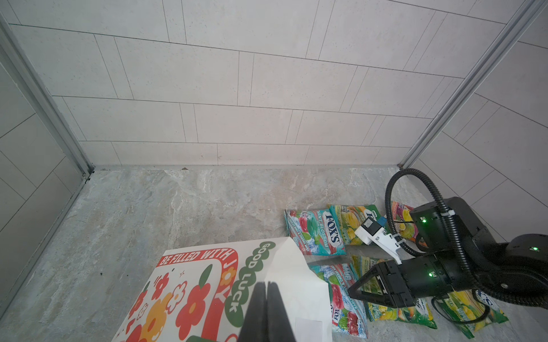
Measure the spot at <203, 124> to the spot at <223, 136>, straight line. Measure in millimetres. No need to be exact. Say it as you would aloud.
Seventy-three millimetres

What distance is the spot at <223, 136> from the camera at, in millimetres? No need to be exact. Say it as you would aloud.
Six hundred twenty-three millimetres

What's the depth to the spot at <318, 22>, in millimetres? No need to be exact. Say it as you would aloud.
Four hundred fifty-five millimetres

What's farther from the viewpoint: the spot at <203, 124> or the spot at <322, 41>?
The spot at <203, 124>

what is distance of the spot at <73, 222> to the camera
Measure in millimetres. No need to be exact. Say it as you would aloud.
Four hundred sixty-one millimetres

i need the depth for the spot at <468, 231>
Measure in millimetres. No need to be exact. Say it as you would aloud.
Two hundred sixty-five millimetres

